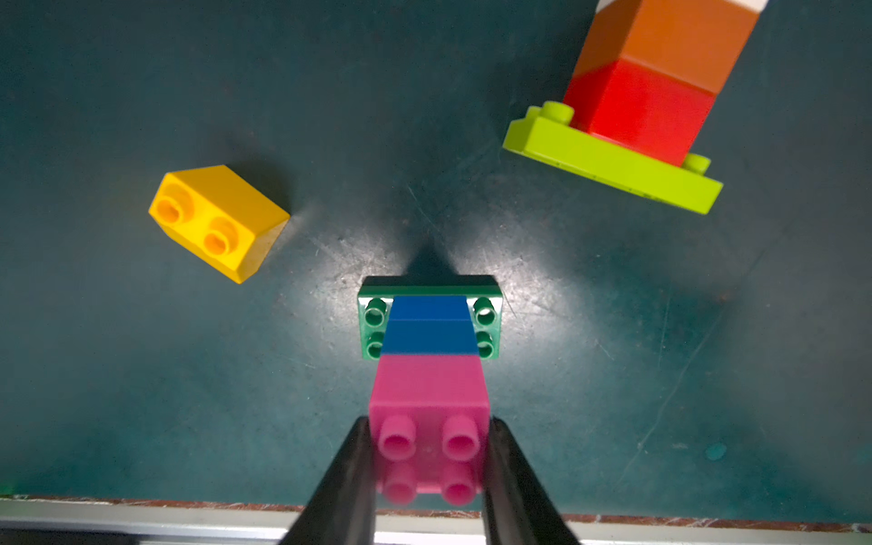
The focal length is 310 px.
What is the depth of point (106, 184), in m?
0.12
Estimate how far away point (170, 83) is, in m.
0.10
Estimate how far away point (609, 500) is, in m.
0.17
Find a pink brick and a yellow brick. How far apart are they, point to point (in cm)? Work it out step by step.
Pink brick: at (428, 403), depth ≈ 7.9 cm
Yellow brick: at (210, 210), depth ≈ 9.3 cm
Gap in the image plane ≈ 8.3 cm
Depth gap = 9.3 - 7.9 = 1.4 cm
Total distance = sqrt(gap in the image plane^2 + depth gap^2) = sqrt(8.3^2 + 1.4^2) = 8.4 cm
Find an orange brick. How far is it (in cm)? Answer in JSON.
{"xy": [686, 38], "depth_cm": 7.1}
